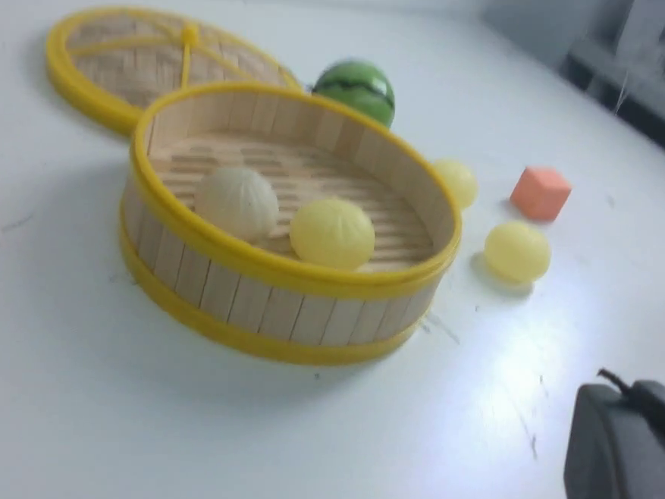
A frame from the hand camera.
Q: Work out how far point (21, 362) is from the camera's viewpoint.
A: 0.35m
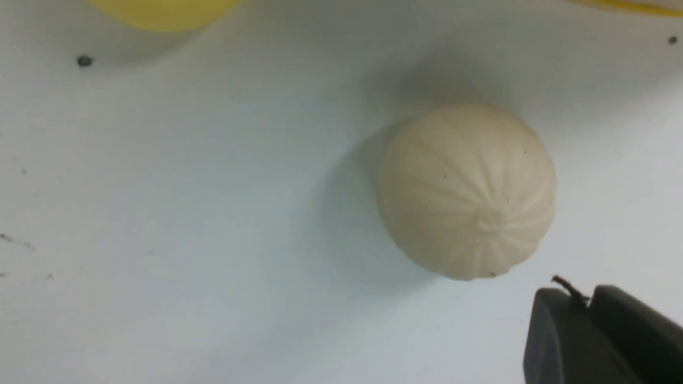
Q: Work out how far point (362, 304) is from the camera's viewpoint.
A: 0.19m
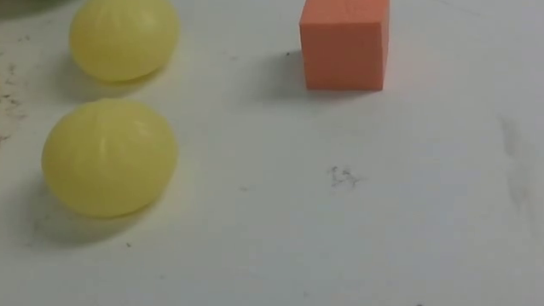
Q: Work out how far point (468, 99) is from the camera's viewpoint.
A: 0.33m
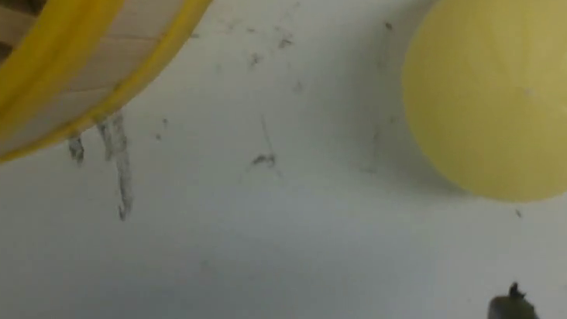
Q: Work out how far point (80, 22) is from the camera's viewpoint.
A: 0.15m
